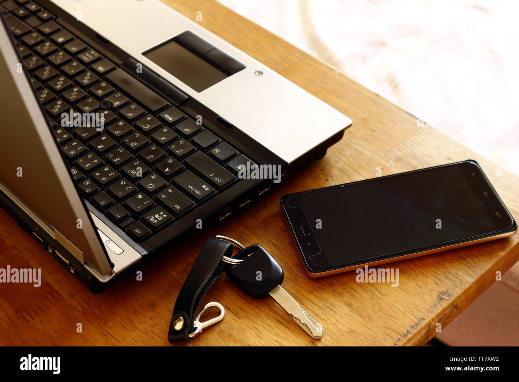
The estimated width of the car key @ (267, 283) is 2.5 cm.
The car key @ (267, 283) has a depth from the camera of 47.2 cm.
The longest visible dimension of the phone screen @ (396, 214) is 13.6 cm.
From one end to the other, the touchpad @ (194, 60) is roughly 7.8 cm.
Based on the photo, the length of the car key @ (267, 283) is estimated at 8.9 cm.
